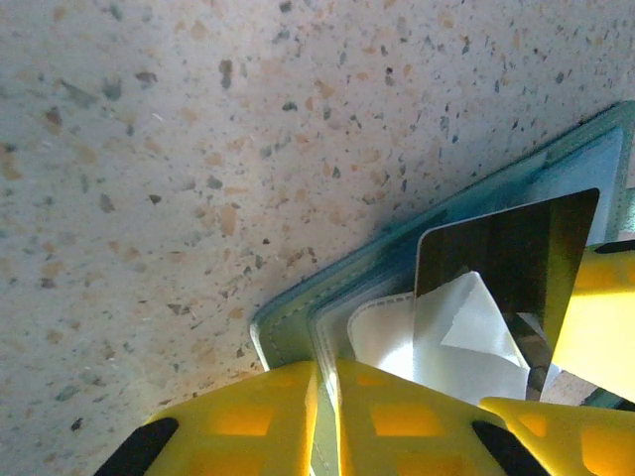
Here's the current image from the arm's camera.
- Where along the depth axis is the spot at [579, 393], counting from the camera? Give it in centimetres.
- 23.8 centimetres.
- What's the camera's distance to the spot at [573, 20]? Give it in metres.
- 0.109 metres.
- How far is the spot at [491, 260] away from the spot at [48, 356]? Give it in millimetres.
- 93 millimetres.
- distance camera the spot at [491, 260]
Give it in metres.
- 0.095 metres.
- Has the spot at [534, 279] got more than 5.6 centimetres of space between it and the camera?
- Yes.
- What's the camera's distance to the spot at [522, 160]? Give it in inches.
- 4.6 inches.
